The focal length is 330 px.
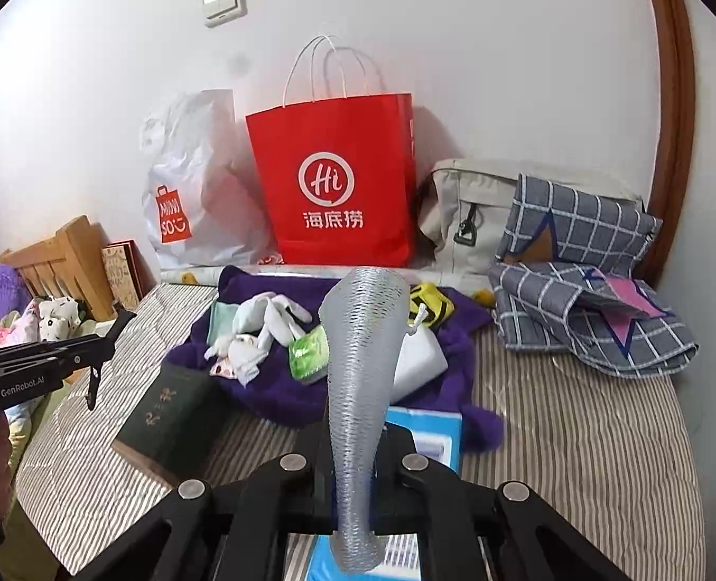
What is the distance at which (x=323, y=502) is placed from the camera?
0.063m

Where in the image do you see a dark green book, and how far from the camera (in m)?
(173, 416), 0.254 m

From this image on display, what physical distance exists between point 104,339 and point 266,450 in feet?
0.621

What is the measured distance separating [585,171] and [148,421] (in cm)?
72.1

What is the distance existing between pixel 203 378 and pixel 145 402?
0.072 m

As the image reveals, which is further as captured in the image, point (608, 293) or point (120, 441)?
point (608, 293)

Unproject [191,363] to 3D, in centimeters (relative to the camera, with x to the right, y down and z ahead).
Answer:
(-21.2, 9.0, 36.7)

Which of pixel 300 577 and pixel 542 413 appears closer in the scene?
pixel 300 577

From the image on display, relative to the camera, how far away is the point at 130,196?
68.6cm

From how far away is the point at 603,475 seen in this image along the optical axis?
0.211 meters

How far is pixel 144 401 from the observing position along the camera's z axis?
26.9cm

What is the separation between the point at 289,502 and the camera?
0.206ft

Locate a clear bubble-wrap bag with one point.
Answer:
(361, 379)

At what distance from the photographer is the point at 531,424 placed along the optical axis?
0.279 meters

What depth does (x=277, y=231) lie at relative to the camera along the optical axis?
0.536m

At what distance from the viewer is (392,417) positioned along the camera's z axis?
247 mm

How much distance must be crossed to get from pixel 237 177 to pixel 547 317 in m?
0.504

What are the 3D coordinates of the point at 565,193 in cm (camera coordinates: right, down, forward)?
(26.8, -13.1, 34.6)
